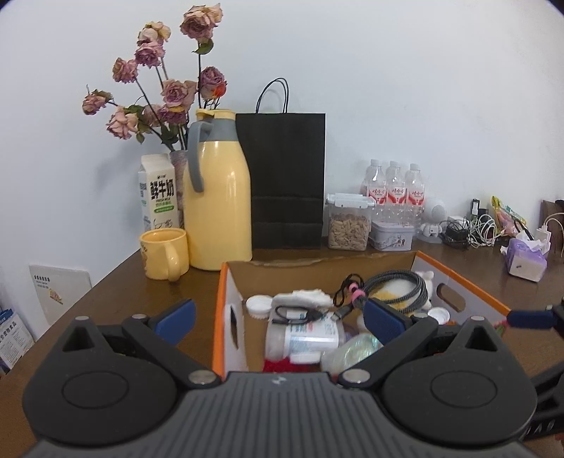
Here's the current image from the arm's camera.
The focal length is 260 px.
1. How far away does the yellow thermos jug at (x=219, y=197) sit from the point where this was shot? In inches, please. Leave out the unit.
18.6
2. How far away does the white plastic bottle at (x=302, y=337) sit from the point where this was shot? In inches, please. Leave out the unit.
10.0
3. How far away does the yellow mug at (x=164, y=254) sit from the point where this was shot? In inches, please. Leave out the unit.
17.1
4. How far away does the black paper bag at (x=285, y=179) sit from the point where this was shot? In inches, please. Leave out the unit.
23.9
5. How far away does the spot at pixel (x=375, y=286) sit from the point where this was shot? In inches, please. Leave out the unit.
12.2
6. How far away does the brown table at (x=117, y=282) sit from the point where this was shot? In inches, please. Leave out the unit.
17.1
